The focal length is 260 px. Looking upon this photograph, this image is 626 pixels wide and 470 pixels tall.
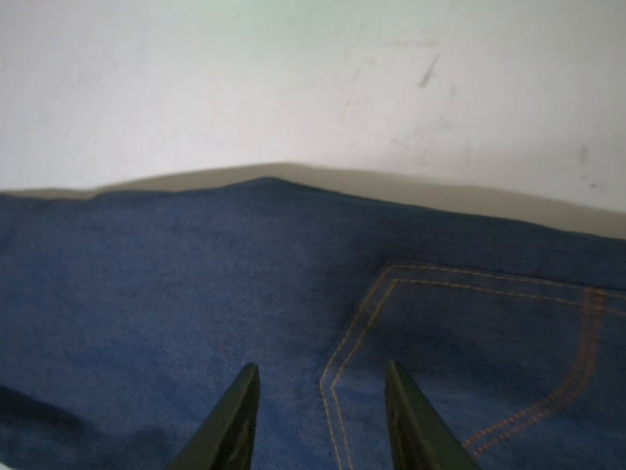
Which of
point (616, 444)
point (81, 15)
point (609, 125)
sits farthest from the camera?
point (81, 15)

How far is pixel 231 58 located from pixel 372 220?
15.6cm

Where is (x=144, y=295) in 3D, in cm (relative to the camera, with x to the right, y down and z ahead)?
(-10.7, 3.6, 17.2)

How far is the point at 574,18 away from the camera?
14.5 centimetres

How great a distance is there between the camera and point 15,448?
194 mm

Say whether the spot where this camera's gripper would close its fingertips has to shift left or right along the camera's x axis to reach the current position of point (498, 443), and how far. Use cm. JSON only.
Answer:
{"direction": "right", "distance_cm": 8.3}

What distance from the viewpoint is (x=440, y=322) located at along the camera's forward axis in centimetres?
12.6

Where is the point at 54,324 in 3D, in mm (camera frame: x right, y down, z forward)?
(-192, 62, 203)

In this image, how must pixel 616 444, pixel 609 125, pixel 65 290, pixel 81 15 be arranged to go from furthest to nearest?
pixel 81 15, pixel 65 290, pixel 609 125, pixel 616 444

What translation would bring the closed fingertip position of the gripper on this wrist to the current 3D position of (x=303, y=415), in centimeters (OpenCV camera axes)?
(-0.7, 4.2, 4.8)

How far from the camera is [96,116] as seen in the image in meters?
0.22

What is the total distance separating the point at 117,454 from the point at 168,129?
0.21m

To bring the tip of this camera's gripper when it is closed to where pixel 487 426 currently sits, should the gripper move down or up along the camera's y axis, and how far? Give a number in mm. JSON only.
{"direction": "down", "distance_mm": 33}

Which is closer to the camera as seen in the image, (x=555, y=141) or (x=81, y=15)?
(x=555, y=141)

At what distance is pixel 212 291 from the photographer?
0.16 metres

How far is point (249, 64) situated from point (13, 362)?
281mm

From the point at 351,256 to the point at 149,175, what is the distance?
0.17m

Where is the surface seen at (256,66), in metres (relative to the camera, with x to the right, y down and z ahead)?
(-0.041, -0.114, 0.189)

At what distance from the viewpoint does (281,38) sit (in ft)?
0.61

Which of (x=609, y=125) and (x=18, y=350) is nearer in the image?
(x=609, y=125)

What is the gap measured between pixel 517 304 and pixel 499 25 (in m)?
0.15

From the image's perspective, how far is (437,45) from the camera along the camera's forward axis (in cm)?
16.2

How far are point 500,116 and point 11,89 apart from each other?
397 mm

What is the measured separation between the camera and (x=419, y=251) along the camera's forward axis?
134 mm

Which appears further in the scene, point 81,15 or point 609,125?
point 81,15

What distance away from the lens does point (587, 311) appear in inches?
4.34

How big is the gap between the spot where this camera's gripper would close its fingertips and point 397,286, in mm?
62
